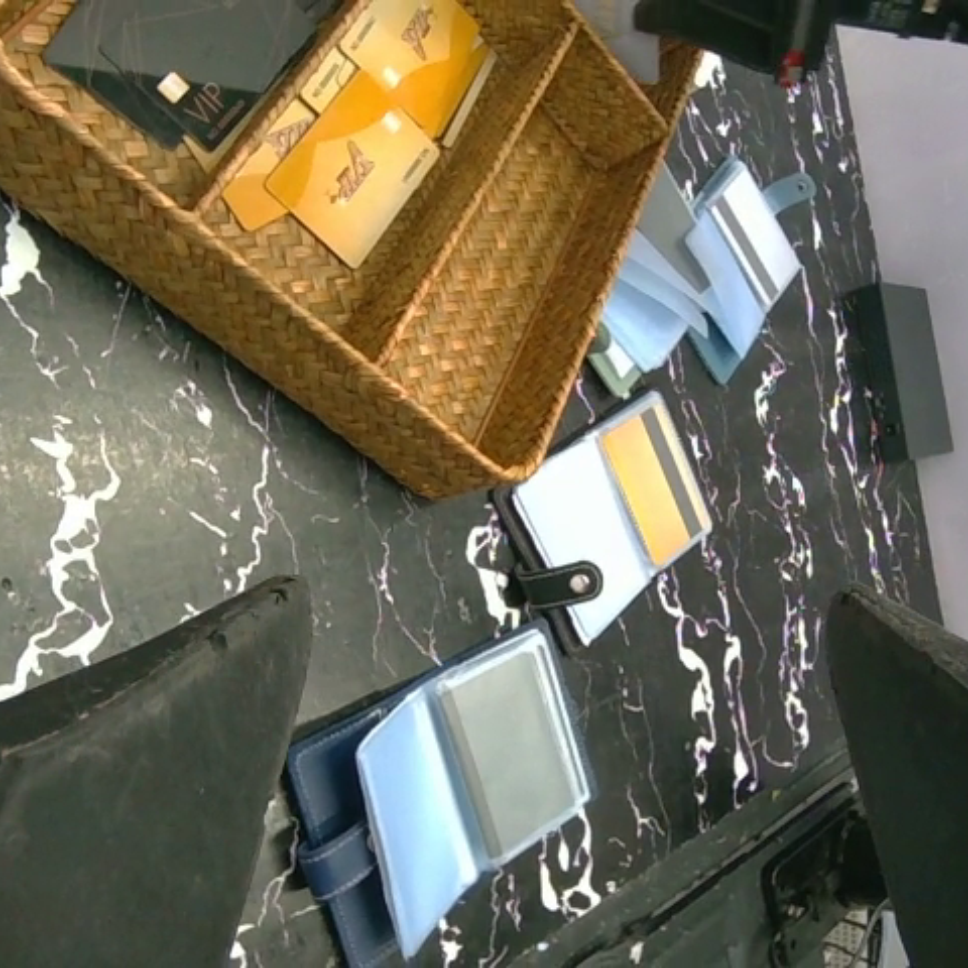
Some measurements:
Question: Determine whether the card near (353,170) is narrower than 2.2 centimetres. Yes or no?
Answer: no

